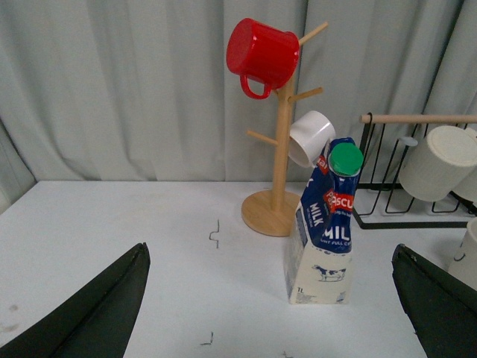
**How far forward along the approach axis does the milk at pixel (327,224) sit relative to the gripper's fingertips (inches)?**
6.3 in

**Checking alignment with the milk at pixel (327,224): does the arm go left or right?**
right

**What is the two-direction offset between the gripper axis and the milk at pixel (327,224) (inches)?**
right by 3.2 in and down by 4.5 in

